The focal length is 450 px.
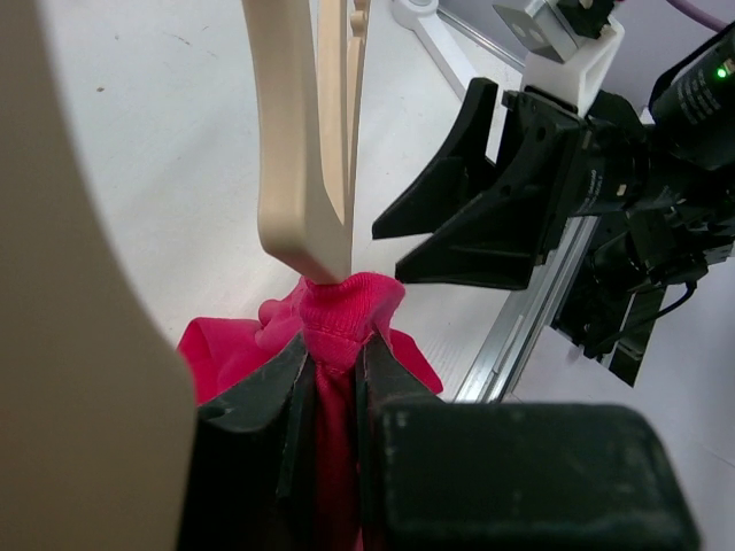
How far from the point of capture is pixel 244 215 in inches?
17.99

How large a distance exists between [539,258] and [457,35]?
486mm

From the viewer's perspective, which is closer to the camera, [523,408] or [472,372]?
[523,408]

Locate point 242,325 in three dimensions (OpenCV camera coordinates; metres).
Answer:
(-0.095, 0.037, 0.369)

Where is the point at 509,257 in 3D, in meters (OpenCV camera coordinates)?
(0.089, -0.013, 0.267)

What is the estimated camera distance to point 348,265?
0.12m

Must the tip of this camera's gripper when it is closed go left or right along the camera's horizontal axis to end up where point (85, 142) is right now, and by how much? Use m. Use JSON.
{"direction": "left", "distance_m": 0.268}

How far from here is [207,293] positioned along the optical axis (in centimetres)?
42.1

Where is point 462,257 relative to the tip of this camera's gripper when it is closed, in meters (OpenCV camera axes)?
(0.066, -0.030, 0.117)

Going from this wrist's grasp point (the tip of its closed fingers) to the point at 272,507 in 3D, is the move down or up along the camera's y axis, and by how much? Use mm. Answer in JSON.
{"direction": "down", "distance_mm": 17}

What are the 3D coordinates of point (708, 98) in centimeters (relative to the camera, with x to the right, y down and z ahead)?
(17.5, -9.1, 22.4)

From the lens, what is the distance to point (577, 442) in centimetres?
3.3

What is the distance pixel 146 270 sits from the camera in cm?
41.6

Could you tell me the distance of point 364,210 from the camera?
490mm

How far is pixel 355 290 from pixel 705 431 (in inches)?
22.30

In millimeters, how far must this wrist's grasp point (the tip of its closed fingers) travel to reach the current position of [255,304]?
293

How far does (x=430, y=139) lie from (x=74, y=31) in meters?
0.41

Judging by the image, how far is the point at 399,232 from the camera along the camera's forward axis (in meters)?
0.32

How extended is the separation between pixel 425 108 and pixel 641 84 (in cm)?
32.2

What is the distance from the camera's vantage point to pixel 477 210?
0.820 feet

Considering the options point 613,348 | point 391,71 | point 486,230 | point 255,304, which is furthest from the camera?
point 391,71

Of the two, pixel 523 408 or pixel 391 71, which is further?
pixel 391 71

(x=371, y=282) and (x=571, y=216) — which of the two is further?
(x=571, y=216)

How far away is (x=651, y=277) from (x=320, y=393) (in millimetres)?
447

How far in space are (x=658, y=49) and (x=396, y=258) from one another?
0.46 metres

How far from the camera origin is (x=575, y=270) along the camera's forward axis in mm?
521

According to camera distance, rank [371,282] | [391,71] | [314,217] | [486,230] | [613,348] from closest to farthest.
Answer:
[314,217]
[371,282]
[486,230]
[613,348]
[391,71]
